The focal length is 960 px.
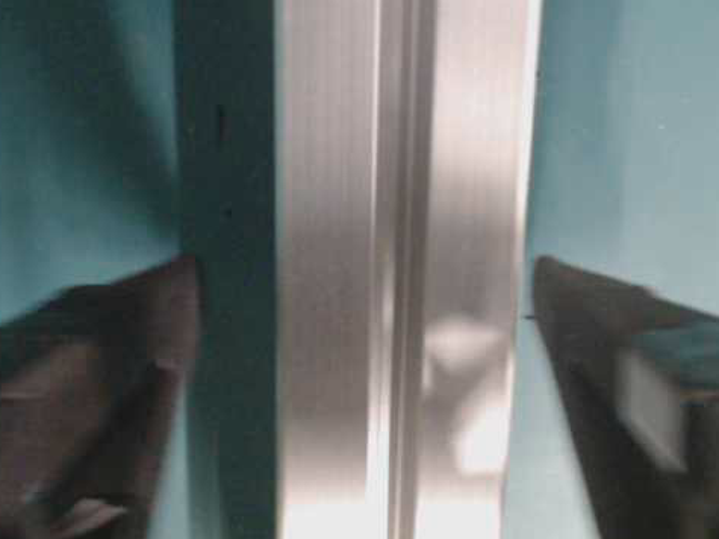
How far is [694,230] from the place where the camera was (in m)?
0.181

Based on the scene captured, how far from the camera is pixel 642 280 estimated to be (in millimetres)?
184

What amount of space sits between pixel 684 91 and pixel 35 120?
0.386 ft

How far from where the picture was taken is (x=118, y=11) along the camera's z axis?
0.168m

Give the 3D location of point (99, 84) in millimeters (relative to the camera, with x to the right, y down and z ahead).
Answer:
(-47, -33, 172)

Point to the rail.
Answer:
[404,177]

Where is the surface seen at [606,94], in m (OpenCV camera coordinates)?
(0.045, -0.032, 0.173)

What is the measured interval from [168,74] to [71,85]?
17mm

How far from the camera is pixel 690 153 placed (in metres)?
0.176

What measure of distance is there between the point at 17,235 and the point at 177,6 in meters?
0.053

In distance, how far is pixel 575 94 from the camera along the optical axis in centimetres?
17.3

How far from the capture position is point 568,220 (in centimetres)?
18.1

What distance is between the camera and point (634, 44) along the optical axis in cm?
17.0

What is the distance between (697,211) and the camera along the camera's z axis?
7.06 inches
